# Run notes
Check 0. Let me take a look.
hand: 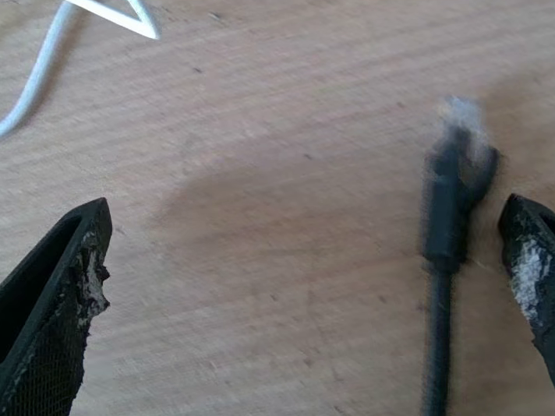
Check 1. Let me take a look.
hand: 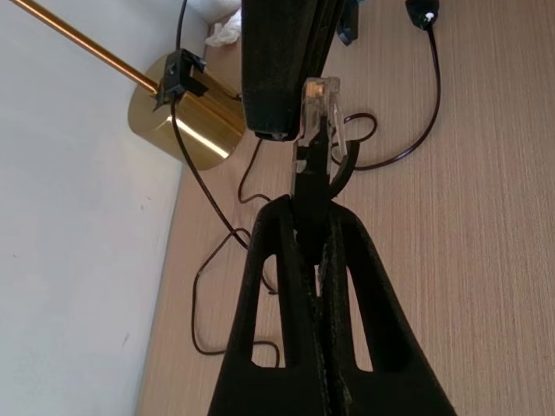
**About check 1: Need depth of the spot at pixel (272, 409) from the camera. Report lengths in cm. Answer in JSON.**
{"answer_cm": 7.6}

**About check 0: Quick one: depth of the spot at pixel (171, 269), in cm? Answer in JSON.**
{"answer_cm": 13.5}

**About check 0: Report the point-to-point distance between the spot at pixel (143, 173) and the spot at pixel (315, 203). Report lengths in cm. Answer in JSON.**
{"answer_cm": 4.9}

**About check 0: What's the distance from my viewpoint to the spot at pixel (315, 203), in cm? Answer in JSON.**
{"answer_cm": 13.7}

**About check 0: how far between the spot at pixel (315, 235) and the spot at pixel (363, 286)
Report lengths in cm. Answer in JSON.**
{"answer_cm": 1.8}

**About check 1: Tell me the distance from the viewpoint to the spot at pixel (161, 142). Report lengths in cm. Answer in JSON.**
{"answer_cm": 63.9}

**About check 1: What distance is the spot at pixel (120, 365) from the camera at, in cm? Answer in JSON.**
{"answer_cm": 56.8}

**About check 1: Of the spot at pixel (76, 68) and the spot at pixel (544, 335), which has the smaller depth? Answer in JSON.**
{"answer": "spot at pixel (544, 335)"}

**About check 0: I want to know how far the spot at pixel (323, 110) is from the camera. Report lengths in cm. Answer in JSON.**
{"answer_cm": 14.4}

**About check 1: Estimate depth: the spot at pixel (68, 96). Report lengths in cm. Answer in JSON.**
{"answer_cm": 59.7}

